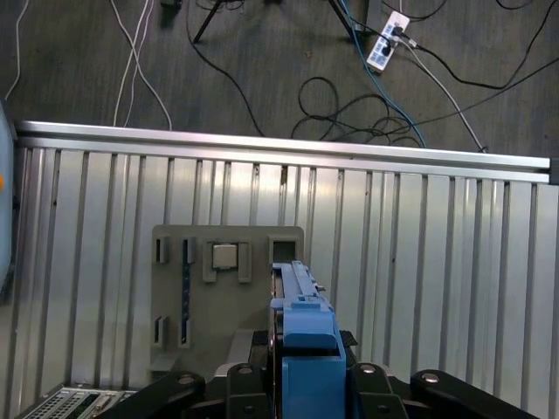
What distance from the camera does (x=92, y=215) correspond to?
48.2 cm

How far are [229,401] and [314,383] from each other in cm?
3.4

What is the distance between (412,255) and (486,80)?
124.7 centimetres

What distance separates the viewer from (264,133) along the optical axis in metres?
1.34

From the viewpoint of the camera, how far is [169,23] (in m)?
1.34

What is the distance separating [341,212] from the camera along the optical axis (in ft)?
1.61

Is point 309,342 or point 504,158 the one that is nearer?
point 309,342

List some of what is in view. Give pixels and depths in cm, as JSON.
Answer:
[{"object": "small square chip", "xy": [225, 257], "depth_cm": 46.5}]

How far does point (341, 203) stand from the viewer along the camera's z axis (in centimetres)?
49.1

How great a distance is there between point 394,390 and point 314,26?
57.92 inches

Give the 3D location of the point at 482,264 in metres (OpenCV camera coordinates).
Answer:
(0.291, 0.073, 0.488)

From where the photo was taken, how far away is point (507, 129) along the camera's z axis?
137.0 centimetres

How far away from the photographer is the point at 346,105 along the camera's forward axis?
4.427 feet

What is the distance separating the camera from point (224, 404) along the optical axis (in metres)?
0.10

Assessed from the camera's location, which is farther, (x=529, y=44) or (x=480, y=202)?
(x=529, y=44)

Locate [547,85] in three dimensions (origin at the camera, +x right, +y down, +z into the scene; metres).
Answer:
(1.083, -0.515, 1.376)

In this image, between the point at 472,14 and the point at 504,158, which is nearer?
the point at 504,158

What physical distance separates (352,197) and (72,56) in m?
1.38
